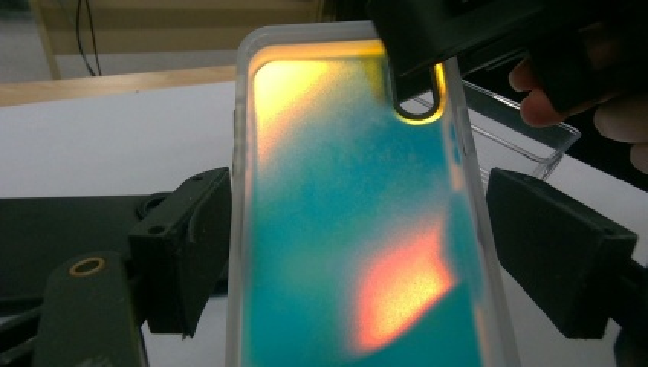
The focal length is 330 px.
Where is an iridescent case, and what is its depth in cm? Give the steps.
Position in the image: (366, 286)
Edge pixels: (234, 194), (482, 194)
Size in the image = 482 - 234 = 248 px
Real size ≈ 6.4 cm
Depth = focal length × real size / size in the image = 330 × 6.4 / 248 = 8.5 cm
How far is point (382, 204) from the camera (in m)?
0.086
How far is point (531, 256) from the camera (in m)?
0.078
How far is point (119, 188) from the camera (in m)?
0.234
